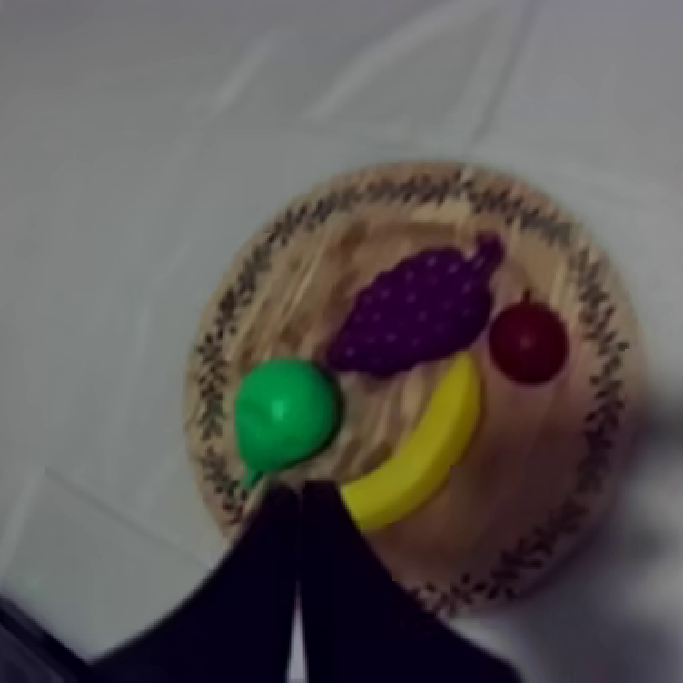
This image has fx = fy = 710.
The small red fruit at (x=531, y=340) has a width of 2 in.
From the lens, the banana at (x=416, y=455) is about 16 in away.
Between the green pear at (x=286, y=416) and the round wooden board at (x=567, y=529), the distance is 7 in.
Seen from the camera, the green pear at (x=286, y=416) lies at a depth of 17 in.
